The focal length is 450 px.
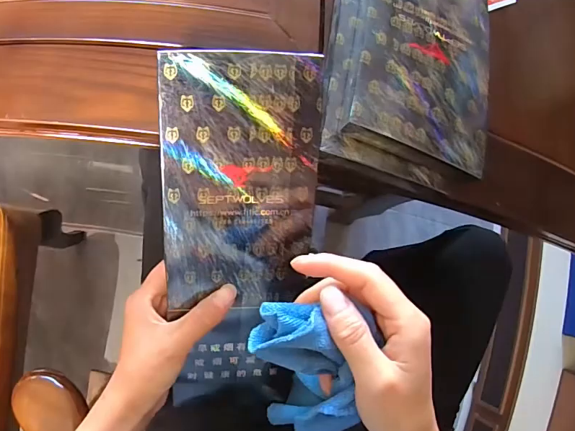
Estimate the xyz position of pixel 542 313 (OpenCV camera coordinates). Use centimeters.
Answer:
(66.1, 20.6, 97.5)

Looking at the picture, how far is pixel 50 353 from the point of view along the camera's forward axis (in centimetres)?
88.0

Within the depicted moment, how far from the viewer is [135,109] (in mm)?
307

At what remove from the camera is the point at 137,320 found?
30.8 centimetres

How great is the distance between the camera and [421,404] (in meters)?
0.236

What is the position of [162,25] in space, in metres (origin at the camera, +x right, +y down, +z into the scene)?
(-0.086, -0.149, 0.310)

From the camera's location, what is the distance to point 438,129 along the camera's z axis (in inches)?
11.27

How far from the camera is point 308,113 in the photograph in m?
0.281

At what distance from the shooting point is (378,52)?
0.932ft

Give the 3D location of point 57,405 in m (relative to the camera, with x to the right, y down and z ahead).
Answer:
(-0.191, 0.159, 0.312)

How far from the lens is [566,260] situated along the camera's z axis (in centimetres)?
100.0

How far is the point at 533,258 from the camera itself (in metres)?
1.020

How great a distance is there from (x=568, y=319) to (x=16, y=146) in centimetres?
144.8
